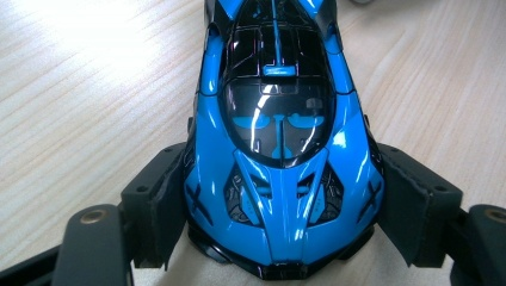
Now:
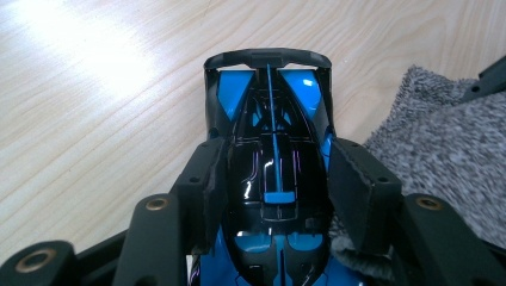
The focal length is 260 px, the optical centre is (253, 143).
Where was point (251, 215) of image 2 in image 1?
[249, 92]
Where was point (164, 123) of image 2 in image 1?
[162, 40]
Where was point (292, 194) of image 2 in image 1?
[293, 69]
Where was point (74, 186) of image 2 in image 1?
[71, 93]
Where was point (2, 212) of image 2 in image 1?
[0, 114]
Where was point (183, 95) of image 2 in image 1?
[182, 17]
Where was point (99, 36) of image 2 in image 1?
out of view
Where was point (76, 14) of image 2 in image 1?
out of view
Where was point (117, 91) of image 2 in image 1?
[115, 12]
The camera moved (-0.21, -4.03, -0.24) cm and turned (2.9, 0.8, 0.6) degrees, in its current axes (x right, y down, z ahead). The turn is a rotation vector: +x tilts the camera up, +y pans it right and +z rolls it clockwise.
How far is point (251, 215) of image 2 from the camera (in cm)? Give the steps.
In image 1: (249, 92)
Lens distortion: small
Corrected for the turn = (249, 92) rotated by (-2.9, -0.8, -0.6) degrees = (245, 106)
Parallax in y = 106 - 215 = -109 px
Pixels from centre = 106 - 143 = -37 px
Depth = (focal length * move down - pixels from centre * move ahead) / parallax = (260 * (-4.03) - (-37) * (-0.24)) / (-109) = (-1047.8 - 8.88) / (-109) = -1056.68 / (-109) = 9.7 cm
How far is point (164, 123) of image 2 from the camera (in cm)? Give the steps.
In image 1: (162, 40)
Lens distortion: small
Corrected for the turn = (162, 40) rotated by (-2.9, -0.8, -0.6) degrees = (159, 55)
Parallax in y = 55 - 123 = -68 px
Pixels from centre = 55 - 143 = -88 px
Depth = (focal length * move down - pixels from centre * move ahead) / parallax = (260 * (-4.03) - (-88) * (-0.24)) / (-68) = (-1047.8 - 21.12) / (-68) = -1068.92 / (-68) = 15.7 cm
